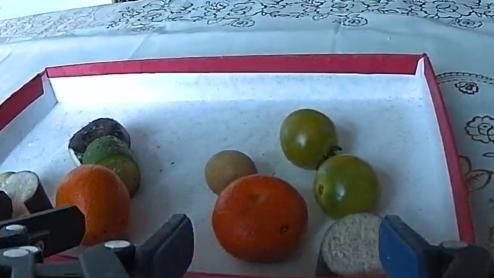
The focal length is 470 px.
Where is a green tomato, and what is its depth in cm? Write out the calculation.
Position in the image: (346, 183)
Endpoints: (313, 191), (378, 178)
Span in the image = sqrt((378 - 313)^2 + (191 - 178)^2) = 66 px
Actual span: about 3.2 cm
Distance from the camera = focal length * actual span / span in the image = 470 * 3.2 / 66 = 22.8 cm
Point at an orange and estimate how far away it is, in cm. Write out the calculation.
Position in the image: (259, 214)
Endpoints: (216, 201), (301, 235)
Span in the image = sqrt((301 - 216)^2 + (235 - 201)^2) = 92 px
Actual span: about 4.3 cm
Distance from the camera = focal length * actual span / span in the image = 470 * 4.3 / 92 = 22.0 cm
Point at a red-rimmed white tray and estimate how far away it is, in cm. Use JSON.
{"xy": [182, 110], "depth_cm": 34.4}
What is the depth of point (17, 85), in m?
0.434
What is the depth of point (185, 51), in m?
0.443
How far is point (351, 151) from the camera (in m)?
0.284
